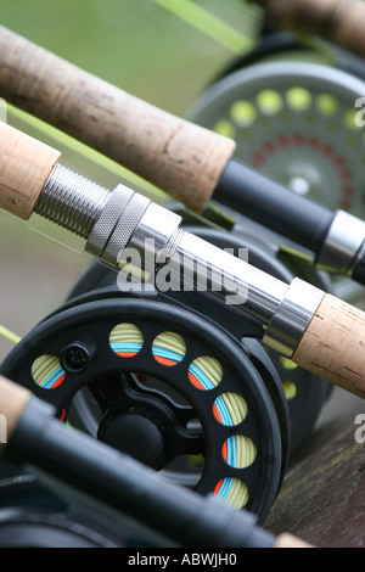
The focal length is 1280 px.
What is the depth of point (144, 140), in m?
0.482
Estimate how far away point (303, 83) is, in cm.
63.2
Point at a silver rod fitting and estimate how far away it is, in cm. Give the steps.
Position in the image: (177, 254)
Edges: (45, 184), (308, 323)
Size in pixels = √((308 − 45)² + (323 − 184)²) = 297 px
Physical size ≈ 10.0 cm
Depth = focal length × physical size ÷ size in pixels = 1280 × 10.0 ÷ 297 = 43.1 cm
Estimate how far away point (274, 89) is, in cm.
63.8
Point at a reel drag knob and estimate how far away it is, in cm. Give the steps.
Position in the image: (136, 435)
Edges: (104, 418), (167, 450)
Size in pixels = √((167 − 104)² + (450 − 418)²) = 71 px
Physical size ≈ 2.4 cm
Depth = focal length × physical size ÷ size in pixels = 1280 × 2.4 ÷ 71 = 43.3 cm
